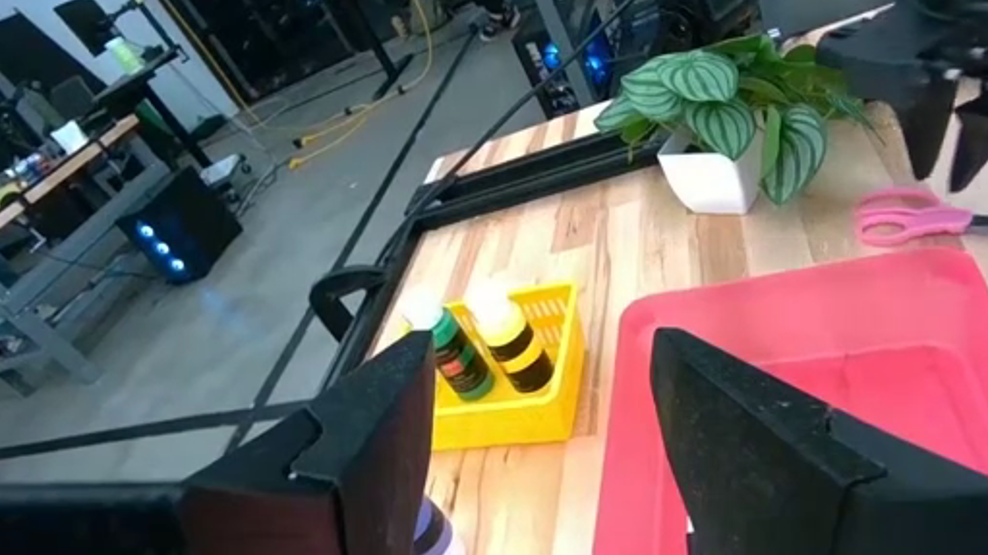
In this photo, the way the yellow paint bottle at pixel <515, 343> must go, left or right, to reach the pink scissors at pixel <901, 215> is right.
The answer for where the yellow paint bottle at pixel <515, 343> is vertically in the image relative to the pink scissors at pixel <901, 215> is down.
